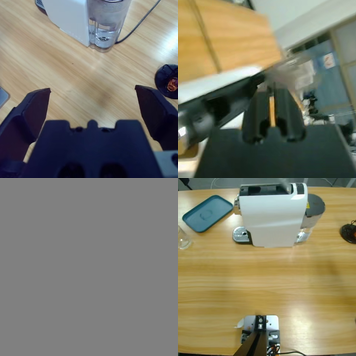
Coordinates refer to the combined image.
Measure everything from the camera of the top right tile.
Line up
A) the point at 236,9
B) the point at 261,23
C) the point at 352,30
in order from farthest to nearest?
the point at 352,30, the point at 261,23, the point at 236,9

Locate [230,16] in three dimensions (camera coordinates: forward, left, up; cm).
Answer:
(60.9, 15.2, 30.1)

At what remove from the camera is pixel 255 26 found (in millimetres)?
774

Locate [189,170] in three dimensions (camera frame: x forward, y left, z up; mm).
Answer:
(335, 192, -203)

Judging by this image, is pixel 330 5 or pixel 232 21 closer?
pixel 232 21

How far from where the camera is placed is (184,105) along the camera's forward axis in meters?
0.167

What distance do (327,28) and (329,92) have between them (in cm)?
99.8

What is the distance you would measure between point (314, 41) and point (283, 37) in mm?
499

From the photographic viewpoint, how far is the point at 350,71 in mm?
2166

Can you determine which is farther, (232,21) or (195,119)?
(232,21)

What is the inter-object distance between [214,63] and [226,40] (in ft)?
0.430

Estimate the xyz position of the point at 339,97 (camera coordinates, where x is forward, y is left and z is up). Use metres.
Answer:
(2.343, -1.214, -0.152)

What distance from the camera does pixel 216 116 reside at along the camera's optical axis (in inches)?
7.12

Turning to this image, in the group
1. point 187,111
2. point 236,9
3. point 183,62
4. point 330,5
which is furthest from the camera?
point 330,5

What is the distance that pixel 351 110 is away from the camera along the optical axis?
231.5 centimetres

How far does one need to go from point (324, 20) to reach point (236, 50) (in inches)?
69.61

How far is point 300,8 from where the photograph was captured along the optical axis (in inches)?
77.97

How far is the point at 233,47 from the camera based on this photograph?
1.883 ft

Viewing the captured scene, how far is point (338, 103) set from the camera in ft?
7.764

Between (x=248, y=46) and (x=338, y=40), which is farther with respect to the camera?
(x=338, y=40)

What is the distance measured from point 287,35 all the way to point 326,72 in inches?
33.77

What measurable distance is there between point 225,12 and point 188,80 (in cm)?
35.3

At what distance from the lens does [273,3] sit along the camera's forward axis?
6.855 ft
